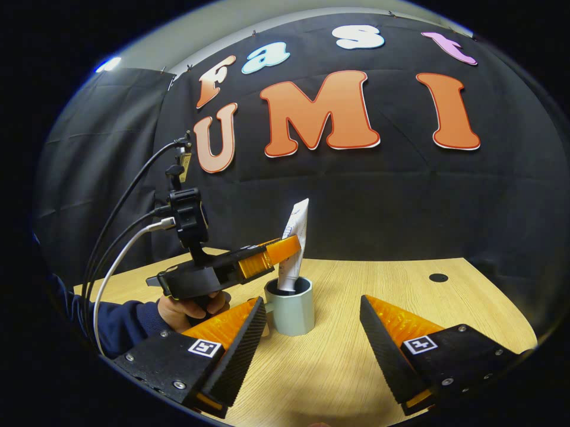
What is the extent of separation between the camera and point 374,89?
14.83 inches

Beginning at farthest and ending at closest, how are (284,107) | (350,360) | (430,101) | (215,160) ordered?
(215,160) → (284,107) → (430,101) → (350,360)

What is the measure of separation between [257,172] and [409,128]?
503mm

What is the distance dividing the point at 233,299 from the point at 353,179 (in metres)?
0.462

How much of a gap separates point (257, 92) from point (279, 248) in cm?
65.0

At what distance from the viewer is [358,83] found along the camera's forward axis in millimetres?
391

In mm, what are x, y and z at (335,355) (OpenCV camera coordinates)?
(59, 215, 178)

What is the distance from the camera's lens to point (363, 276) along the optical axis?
1.421ft

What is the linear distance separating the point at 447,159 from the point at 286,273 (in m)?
0.494

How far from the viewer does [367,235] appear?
1.689ft

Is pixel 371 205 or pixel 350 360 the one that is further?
pixel 371 205

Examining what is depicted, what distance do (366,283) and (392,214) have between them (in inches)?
8.75

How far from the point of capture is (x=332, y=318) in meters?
0.275

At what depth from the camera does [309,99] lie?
47.7 cm

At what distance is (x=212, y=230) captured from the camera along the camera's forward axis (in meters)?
0.863

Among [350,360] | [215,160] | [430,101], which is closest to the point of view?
[350,360]

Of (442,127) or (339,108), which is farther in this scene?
(339,108)

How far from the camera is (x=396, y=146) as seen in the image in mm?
402

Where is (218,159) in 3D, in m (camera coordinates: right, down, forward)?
(-0.277, -0.249, 0.724)

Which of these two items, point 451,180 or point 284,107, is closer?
point 451,180

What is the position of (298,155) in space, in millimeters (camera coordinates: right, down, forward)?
(37, -198, 550)

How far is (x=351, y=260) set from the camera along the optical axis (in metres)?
0.562

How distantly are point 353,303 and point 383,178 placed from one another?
1.181 ft
